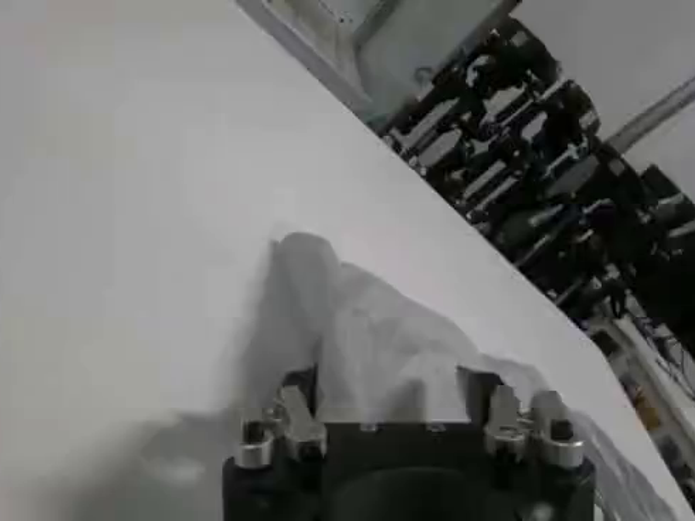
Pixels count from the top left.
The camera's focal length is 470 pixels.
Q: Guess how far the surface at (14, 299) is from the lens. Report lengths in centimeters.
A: 15.5 centimeters.
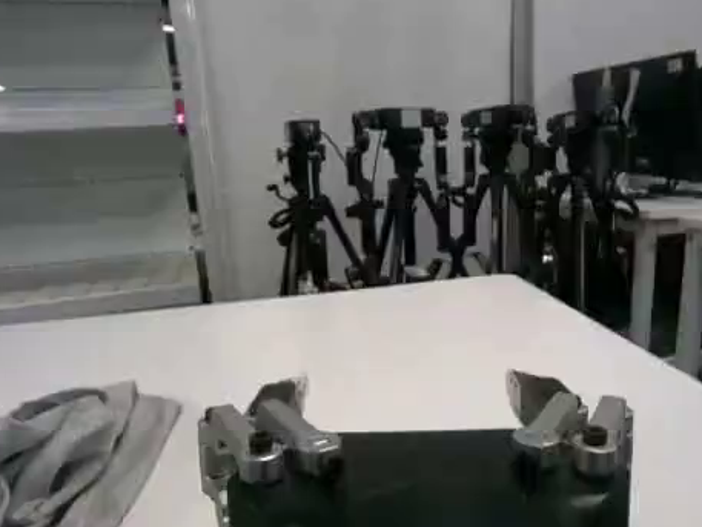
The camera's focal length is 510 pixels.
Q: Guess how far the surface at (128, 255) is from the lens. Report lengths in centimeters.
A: 140.8 centimeters.
